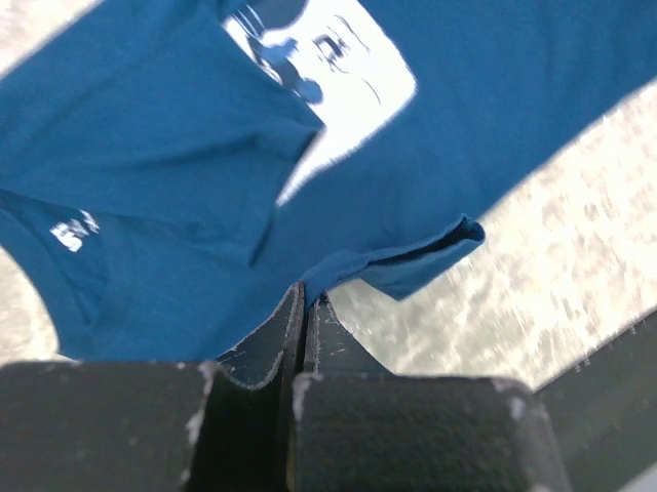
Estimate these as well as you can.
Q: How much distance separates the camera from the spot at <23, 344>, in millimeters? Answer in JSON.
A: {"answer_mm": 319}
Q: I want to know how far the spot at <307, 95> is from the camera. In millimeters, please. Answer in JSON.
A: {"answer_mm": 335}
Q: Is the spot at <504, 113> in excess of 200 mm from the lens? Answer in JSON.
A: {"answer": true}
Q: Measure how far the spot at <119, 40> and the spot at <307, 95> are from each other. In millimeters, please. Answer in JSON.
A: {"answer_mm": 155}
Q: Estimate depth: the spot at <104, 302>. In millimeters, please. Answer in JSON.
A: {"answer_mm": 320}
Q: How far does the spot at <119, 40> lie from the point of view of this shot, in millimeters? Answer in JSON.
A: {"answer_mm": 316}
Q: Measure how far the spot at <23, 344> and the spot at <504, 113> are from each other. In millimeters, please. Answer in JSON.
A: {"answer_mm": 446}
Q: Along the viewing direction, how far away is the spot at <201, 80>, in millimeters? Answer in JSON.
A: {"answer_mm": 321}
